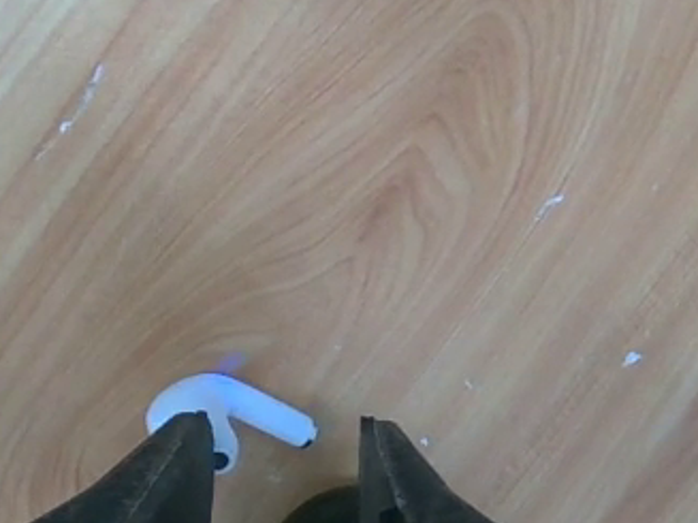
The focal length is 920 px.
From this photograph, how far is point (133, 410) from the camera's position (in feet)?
0.54

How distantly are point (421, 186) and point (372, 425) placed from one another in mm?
48

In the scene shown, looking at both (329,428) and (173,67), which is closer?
(173,67)

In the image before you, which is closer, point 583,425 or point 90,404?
point 90,404

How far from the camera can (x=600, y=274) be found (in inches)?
7.31

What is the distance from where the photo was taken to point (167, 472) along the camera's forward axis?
0.368 ft

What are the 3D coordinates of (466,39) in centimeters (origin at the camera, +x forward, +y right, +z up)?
(16.6, 2.1, 3.9)

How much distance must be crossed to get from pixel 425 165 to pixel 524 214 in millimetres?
23

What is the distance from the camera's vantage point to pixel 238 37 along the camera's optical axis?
15.5 cm

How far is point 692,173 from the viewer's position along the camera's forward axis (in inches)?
7.33

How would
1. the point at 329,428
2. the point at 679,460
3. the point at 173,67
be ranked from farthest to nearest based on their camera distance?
the point at 679,460
the point at 329,428
the point at 173,67

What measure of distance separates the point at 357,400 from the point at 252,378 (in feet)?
0.07

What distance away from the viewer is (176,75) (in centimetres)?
15.4

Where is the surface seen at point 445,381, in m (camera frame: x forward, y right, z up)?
(0.181, 0.019, -0.024)

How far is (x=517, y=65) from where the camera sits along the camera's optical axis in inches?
6.70

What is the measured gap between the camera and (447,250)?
0.574 ft

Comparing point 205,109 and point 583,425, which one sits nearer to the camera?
point 205,109

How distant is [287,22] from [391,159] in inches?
1.19

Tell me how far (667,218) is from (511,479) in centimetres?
6.2

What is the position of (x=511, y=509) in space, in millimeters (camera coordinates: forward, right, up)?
(193, 35, -53)

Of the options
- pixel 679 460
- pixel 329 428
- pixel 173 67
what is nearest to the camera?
pixel 173 67

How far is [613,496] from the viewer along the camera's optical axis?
0.657 feet
